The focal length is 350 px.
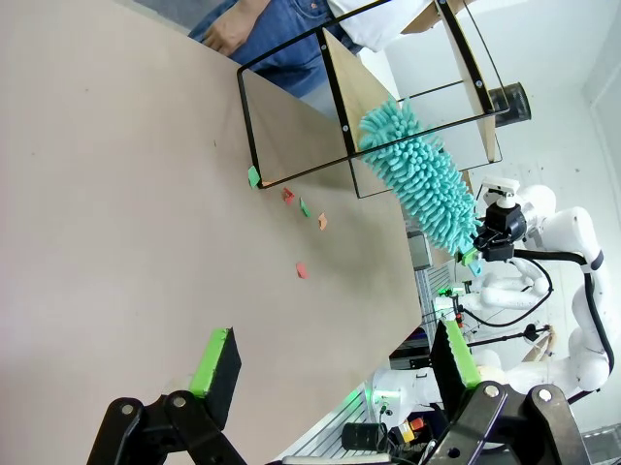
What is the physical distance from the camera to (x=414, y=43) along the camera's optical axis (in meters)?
2.04

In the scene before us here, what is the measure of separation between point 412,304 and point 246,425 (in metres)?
0.83

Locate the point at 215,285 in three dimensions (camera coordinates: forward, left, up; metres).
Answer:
(0.401, 0.111, -0.056)

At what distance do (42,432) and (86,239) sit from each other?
0.17m

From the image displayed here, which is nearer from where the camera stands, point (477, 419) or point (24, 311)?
point (477, 419)

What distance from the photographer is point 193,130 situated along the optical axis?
41.9cm

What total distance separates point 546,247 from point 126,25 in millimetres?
868

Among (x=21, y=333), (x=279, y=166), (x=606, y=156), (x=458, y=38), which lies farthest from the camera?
(x=606, y=156)

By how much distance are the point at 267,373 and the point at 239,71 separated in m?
0.47

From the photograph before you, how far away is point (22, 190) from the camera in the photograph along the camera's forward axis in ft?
0.72

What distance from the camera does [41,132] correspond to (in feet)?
0.79

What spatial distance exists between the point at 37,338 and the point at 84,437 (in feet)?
0.30

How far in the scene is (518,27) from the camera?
1.84 metres

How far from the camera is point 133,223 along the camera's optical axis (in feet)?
1.05

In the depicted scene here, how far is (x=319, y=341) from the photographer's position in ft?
1.88

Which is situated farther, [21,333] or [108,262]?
[108,262]

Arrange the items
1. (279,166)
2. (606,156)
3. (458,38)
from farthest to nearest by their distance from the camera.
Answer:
1. (606,156)
2. (279,166)
3. (458,38)

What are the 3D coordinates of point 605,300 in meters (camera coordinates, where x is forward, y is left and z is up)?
(0.573, -0.656, -0.140)

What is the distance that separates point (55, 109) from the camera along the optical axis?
25.4cm

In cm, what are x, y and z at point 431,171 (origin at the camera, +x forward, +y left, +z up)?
(47.1, -17.0, 9.3)

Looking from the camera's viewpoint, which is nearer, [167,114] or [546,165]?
[167,114]

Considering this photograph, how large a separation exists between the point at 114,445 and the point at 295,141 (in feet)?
2.03

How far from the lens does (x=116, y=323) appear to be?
0.28m
